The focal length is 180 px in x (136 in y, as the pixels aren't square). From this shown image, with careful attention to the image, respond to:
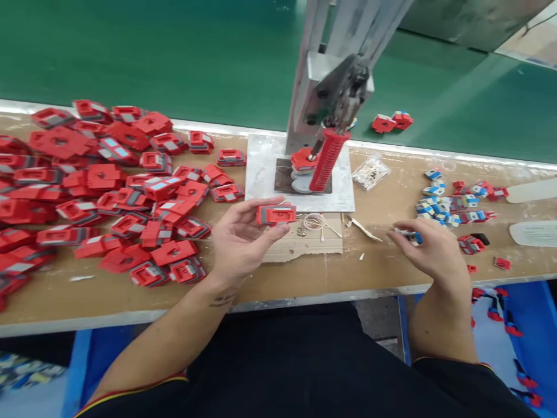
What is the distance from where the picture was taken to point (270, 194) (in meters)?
0.329

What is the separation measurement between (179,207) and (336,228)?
0.250m

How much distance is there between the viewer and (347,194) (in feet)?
1.077

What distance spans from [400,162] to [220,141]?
384 mm

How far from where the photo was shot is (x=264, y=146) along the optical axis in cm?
35.1

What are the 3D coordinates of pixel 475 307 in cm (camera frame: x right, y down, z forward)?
(67.3, 45.2, 50.1)

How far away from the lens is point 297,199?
12.78 inches

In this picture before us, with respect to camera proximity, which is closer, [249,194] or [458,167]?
[249,194]

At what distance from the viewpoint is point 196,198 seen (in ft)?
1.013

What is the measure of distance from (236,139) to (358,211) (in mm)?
300

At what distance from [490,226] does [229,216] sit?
58.5 cm

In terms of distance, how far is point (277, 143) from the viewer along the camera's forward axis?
353 millimetres

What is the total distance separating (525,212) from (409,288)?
0.449 metres

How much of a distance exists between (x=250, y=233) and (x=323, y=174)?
0.141 metres

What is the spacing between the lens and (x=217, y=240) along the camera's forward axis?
0.222m

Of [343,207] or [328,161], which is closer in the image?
[328,161]

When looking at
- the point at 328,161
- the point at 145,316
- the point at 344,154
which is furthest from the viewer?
the point at 344,154

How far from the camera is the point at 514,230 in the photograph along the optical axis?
13.40 inches

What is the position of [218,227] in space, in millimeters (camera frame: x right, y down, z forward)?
(-65, 29, 223)

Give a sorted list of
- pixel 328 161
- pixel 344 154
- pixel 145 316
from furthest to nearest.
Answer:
pixel 344 154
pixel 145 316
pixel 328 161

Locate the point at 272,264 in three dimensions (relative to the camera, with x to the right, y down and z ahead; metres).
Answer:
(-0.008, 0.123, 0.308)

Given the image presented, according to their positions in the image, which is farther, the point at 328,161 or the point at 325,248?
the point at 325,248

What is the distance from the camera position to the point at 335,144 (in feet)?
0.504
